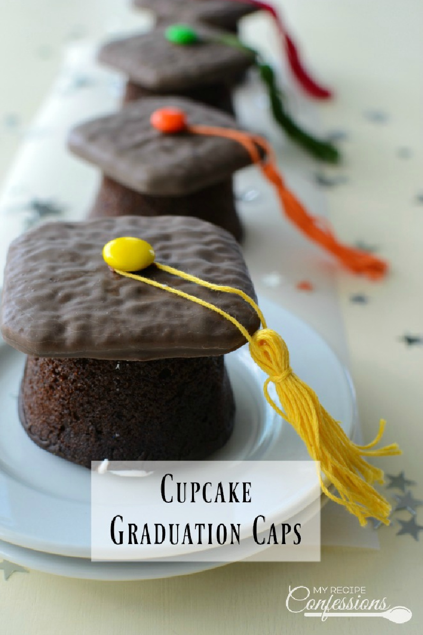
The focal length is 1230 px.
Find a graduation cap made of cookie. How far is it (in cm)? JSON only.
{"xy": [177, 66], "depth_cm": 46.5}
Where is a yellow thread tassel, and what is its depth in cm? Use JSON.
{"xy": [305, 413], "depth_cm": 30.2}
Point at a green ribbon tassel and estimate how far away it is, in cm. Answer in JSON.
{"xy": [273, 92], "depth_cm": 51.3}
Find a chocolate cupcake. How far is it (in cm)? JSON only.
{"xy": [163, 164], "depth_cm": 39.5}
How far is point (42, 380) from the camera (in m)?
0.316
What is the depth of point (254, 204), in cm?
46.8
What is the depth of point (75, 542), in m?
0.287
